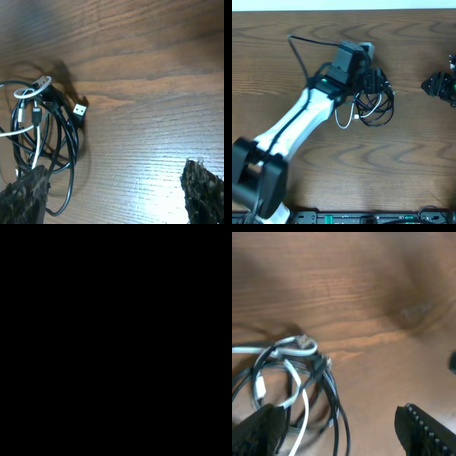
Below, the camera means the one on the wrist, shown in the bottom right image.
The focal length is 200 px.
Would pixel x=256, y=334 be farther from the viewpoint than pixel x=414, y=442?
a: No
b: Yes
b: Yes
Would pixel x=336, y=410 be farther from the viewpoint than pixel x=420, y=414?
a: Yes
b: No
a: Yes
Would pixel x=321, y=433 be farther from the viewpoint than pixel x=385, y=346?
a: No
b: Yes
a: No
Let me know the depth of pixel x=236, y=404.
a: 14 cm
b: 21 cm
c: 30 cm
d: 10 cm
b: 21 cm
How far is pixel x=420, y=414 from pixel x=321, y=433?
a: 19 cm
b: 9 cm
a: 19 cm
